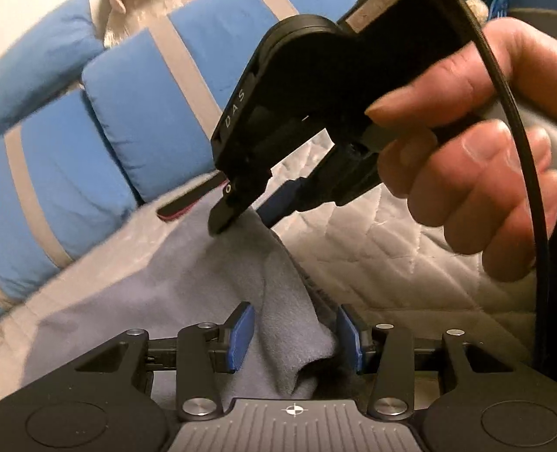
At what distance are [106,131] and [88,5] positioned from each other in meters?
0.452

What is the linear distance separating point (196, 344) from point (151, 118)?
516mm

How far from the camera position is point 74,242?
0.508 meters

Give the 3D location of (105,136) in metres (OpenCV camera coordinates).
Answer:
(-0.317, -0.164, 0.516)

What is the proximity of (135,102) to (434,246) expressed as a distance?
0.526 meters

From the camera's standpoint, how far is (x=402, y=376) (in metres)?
0.069

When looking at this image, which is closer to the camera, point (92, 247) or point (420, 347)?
point (420, 347)

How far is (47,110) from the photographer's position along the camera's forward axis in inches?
18.78

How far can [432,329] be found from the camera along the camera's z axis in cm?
14.6

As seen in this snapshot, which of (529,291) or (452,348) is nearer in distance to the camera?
(452,348)

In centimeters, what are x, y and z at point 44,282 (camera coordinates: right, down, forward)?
(-47.0, 10.9, 51.4)

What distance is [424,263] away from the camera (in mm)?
179

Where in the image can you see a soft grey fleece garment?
(144, 291)

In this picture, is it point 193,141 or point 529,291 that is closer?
point 529,291

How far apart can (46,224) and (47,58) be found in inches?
14.58

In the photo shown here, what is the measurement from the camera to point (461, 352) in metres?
0.074

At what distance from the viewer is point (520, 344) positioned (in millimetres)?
120

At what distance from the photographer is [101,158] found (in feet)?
1.682
